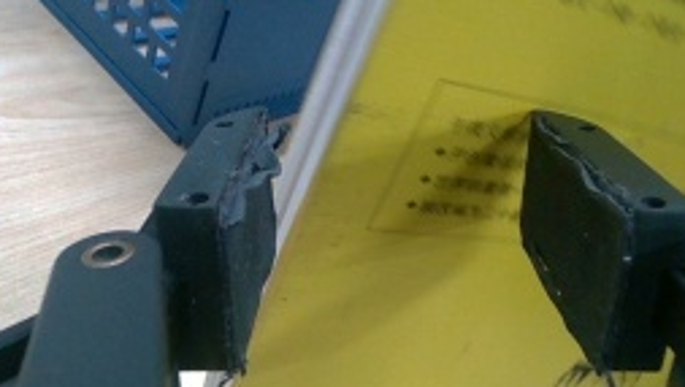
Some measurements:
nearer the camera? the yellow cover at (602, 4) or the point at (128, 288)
point at (128, 288)
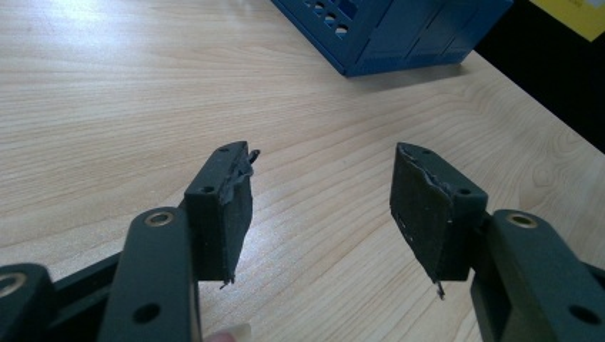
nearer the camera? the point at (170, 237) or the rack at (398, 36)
point at (170, 237)
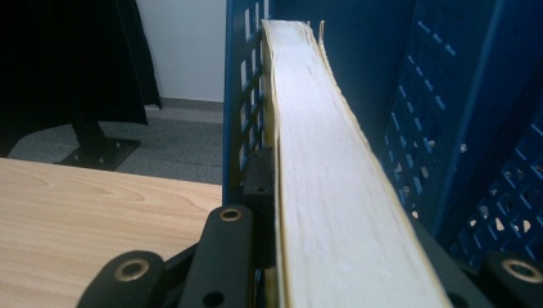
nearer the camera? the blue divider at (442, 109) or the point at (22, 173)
blue divider at (442, 109)
